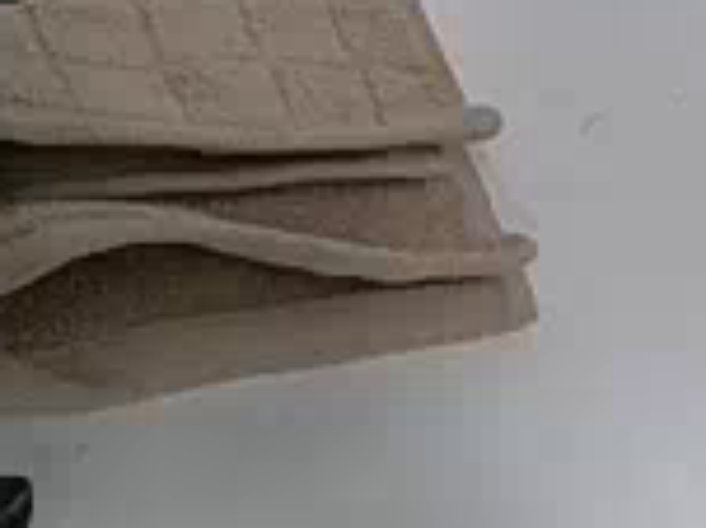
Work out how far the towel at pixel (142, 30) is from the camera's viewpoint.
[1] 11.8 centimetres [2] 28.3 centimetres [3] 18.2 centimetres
2

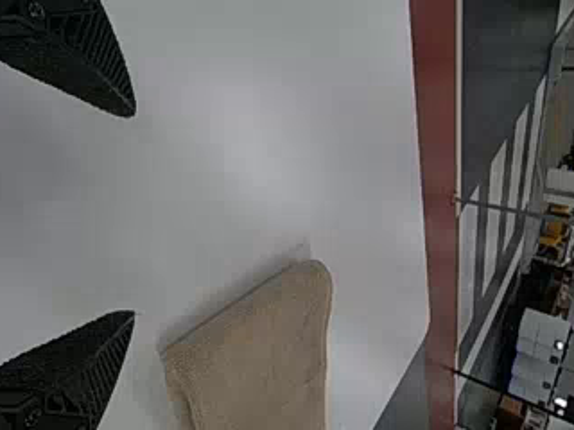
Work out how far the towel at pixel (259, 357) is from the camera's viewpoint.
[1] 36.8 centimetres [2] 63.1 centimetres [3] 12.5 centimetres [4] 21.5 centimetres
1

